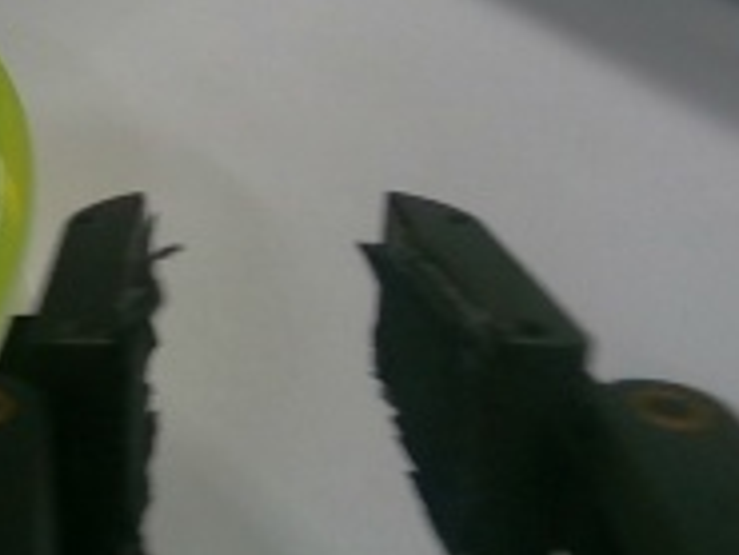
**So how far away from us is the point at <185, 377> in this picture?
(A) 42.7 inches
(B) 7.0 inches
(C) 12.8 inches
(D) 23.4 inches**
B

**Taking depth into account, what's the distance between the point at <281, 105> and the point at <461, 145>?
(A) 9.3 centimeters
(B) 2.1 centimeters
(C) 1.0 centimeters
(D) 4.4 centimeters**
D

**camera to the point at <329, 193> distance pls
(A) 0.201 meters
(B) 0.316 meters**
A

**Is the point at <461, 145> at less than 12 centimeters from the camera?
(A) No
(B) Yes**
A

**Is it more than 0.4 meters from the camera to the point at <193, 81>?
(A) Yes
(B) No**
B

